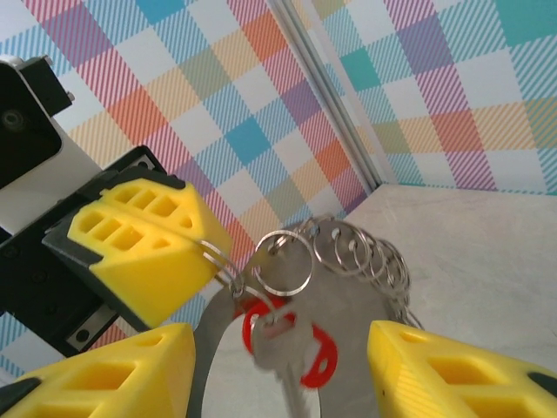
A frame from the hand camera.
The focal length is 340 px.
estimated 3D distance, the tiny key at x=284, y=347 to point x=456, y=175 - 73.0 centimeters.
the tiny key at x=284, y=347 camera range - 12.3 centimeters.
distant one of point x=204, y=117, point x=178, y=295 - Point x=204, y=117.
